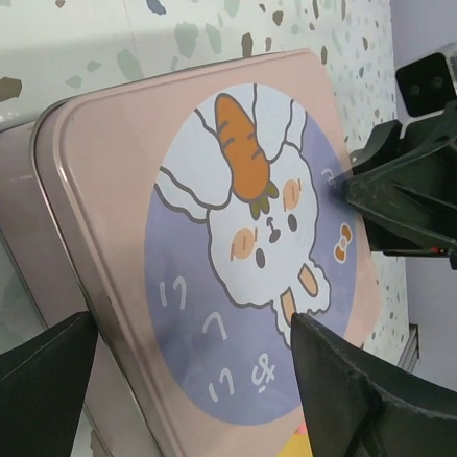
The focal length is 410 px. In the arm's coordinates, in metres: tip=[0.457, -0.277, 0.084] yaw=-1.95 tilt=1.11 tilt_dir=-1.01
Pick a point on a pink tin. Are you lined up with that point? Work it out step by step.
Pink tin: pixel (162, 203)
Going straight down, the gripper lands at: (186, 320)
Error right in the image ≈ -0.011 m
Error up in the image ≈ 0.042 m
Image right, in the arm's axes = (cos(yaw), sin(yaw)) = (cos(-1.95), sin(-1.95)) = (-0.370, -0.929)
Image up, in the arm's axes = (-sin(yaw), cos(yaw)) = (0.929, -0.370)
Move = error right × image right + error up × image up = -0.011 × (-0.370, -0.929) + 0.042 × (0.929, -0.370) = (0.043, -0.005) m
Target = tip + move = (0.457, -0.277) + (0.043, -0.005) = (0.500, -0.282) m
Distance to move = √(0.043² + (-0.005)²) = 0.043 m
Lined up (within 0.02 m)? 0.043 ≥ 0.02, so no
